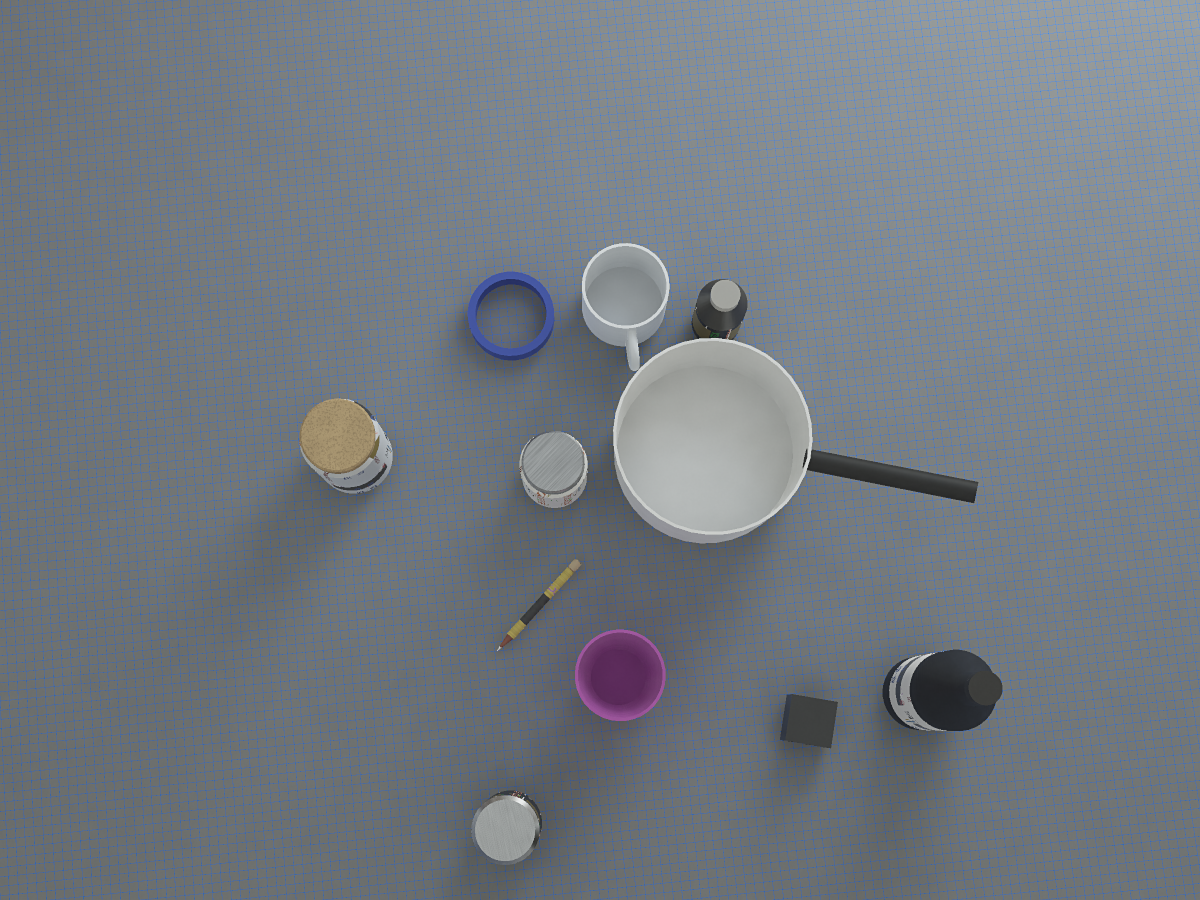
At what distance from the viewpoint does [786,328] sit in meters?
1.862

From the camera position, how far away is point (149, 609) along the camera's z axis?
5.931ft

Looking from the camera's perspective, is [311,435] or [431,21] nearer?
[311,435]

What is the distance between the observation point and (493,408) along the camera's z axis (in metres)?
1.845

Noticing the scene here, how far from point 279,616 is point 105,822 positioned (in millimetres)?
273

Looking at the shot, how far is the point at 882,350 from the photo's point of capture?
186.0cm

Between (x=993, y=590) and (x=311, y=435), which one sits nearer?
(x=311, y=435)

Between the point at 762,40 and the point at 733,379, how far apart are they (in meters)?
0.386

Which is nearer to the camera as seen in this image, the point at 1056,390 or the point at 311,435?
the point at 311,435

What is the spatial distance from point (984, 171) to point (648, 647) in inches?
25.53

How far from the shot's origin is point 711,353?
1.794m

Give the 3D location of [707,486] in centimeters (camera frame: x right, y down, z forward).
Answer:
(11.4, 3.9, 183.1)

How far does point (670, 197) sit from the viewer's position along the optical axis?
1883 mm

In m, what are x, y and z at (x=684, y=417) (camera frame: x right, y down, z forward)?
(0.090, -0.035, 1.842)

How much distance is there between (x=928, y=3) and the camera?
1922 millimetres

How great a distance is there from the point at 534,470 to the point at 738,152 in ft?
1.449

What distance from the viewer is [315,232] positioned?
187.3cm

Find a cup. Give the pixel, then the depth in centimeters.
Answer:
(620,675), 179.9 centimeters
